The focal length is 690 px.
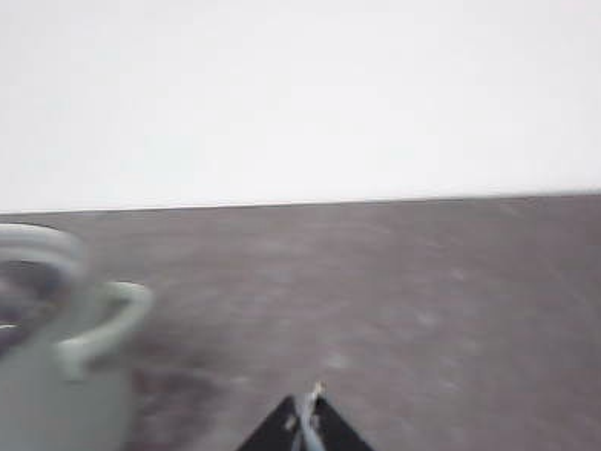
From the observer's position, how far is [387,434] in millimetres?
437

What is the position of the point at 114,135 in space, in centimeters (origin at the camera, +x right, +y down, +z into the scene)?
(-23.3, -11.1, 87.9)

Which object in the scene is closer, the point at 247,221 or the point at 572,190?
the point at 572,190

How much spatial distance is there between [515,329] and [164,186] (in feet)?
1.690

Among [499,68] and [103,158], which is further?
[103,158]

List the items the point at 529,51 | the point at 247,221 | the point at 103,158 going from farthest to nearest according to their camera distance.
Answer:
the point at 103,158
the point at 247,221
the point at 529,51

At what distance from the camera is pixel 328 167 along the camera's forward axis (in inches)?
32.15

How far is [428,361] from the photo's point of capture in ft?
1.653

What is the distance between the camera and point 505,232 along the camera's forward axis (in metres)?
0.683

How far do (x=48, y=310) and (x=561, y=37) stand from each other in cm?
55.2

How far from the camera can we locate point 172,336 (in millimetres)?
597

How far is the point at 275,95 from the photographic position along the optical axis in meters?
0.797

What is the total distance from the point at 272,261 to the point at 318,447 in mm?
602

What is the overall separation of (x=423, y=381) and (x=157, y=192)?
52.0 centimetres

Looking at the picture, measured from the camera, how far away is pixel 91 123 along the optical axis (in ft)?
2.886

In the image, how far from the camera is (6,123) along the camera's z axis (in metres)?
0.912

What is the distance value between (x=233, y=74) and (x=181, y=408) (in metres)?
0.430

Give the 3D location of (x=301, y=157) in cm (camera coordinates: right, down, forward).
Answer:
(0.1, -8.0, 82.1)

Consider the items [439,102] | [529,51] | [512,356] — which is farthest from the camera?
[439,102]

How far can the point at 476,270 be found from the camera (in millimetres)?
621

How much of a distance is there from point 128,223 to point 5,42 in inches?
10.16

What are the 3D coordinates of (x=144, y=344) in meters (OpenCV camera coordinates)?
(-0.135, 0.103, 0.593)

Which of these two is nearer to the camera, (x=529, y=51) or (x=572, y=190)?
(x=529, y=51)
